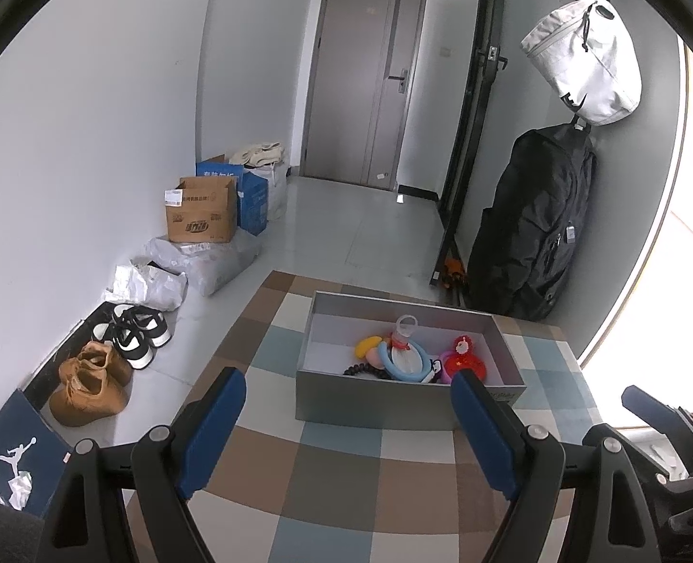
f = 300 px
Prompt: Is it the grey open box near 376,400 or the cardboard box near 201,209 that's closer to the camera?
Response: the grey open box

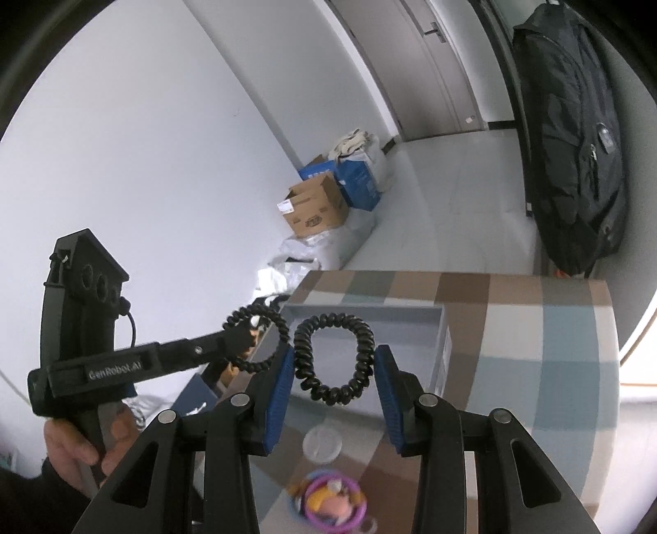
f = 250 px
Prompt: Is it the small white round lid near 322,446 or the spot at 136,200 that's closer to the camera?
Response: the small white round lid near 322,446

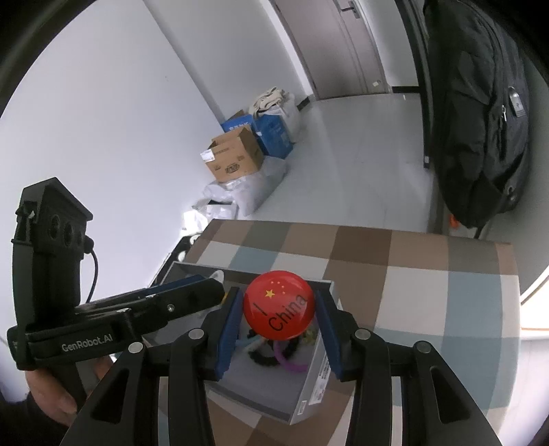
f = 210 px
Prompt: Is it the box near 309,391 or the worktop near 429,274 that's closer to the camera?
Response: the box

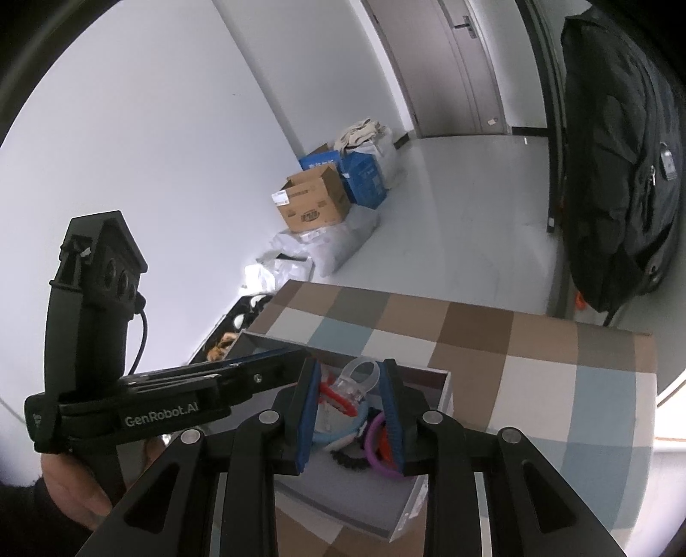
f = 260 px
Prompt: Is it the checkered cloth near 536,373 or the spot at 343,91 that's closer to the camera?
Response: the checkered cloth near 536,373

